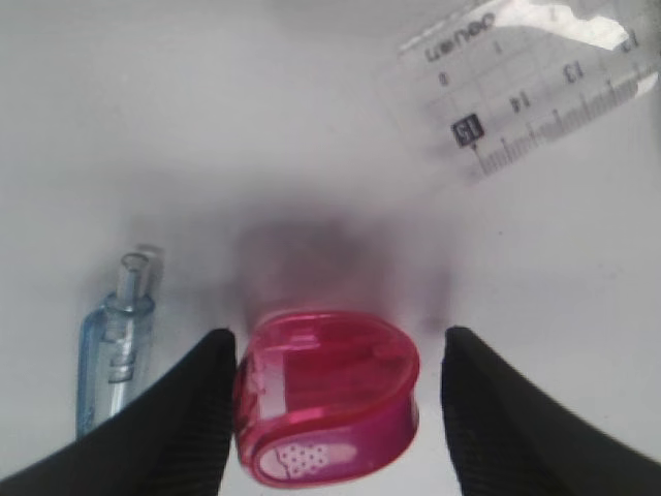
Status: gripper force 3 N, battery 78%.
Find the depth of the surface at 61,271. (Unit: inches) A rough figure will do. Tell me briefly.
5 in, roughly.
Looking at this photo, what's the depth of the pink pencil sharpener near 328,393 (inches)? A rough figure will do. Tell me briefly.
4 in from the camera.
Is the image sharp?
No, it is rather soft and slightly blurry.
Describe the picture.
Two dark gripper fingers sit on either side of a translucent pink object on a pale surface, with a clear ruler at the upper right and a clear bluish tube-like item at the left.
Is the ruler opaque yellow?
No, the ruler is clear, with dark markings.
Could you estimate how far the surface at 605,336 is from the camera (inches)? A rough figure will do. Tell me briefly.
It's roughly 5 in from the lens.
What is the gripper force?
3 N
